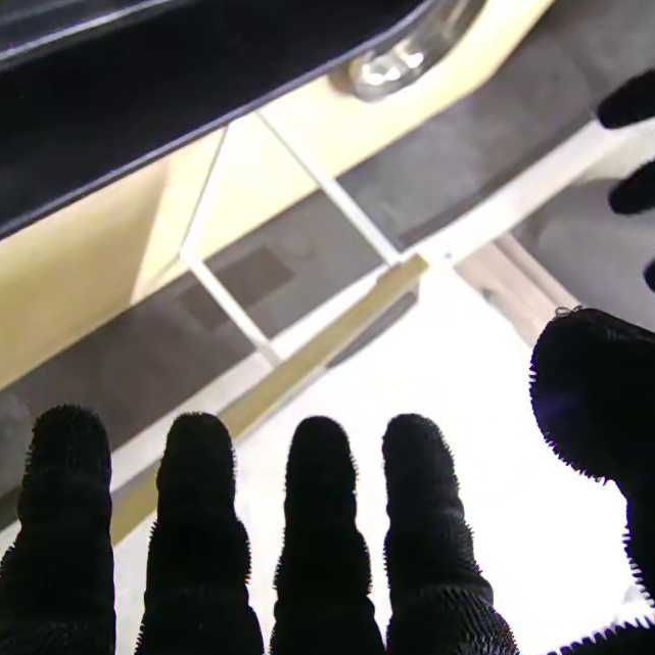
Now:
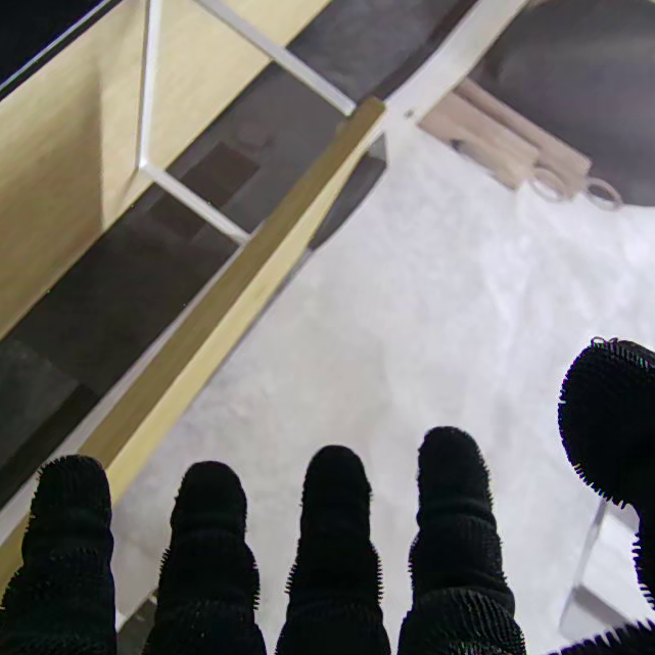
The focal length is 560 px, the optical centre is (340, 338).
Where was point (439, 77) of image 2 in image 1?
[483, 226]
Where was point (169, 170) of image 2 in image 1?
[207, 261]
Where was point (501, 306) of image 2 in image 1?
[503, 462]
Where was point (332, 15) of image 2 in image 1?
[394, 152]
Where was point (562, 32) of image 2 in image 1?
[604, 210]
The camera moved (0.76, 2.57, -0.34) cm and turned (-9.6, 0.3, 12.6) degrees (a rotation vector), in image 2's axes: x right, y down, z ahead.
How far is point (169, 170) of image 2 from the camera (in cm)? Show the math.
Match in image 1: (207, 261)
Lens distortion: small
Without the rotation = (207, 261) rotated by (9.6, -0.3, -12.6) degrees = (175, 196)
Shift in y = 196 - 170 = 26 px
Pixels from centre = 196 - 338 = -142 px
Depth = (focal length * move down - pixels from centre * move ahead) / shift = (560 * 2.57 - (-142) * (-0.34)) / 26 = (1439.2 - 48.28) / 26 = 1390.92 / 26 = 53.5 cm
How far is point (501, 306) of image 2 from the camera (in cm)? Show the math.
Match in image 1: (503, 462)
Lens distortion: small
Without the rotation = (503, 462) rotated by (9.6, -0.3, -12.6) degrees = (510, 330)
Shift in y = 330 - 306 = 24 px
Pixels from centre = 330 - 338 = -8 px
Depth = (focal length * move down - pixels from centre * move ahead) / shift = (560 * 2.57 - (-8) * (-0.34)) / 24 = (1439.2 - 2.72) / 24 = 1436.48 / 24 = 59.9 cm
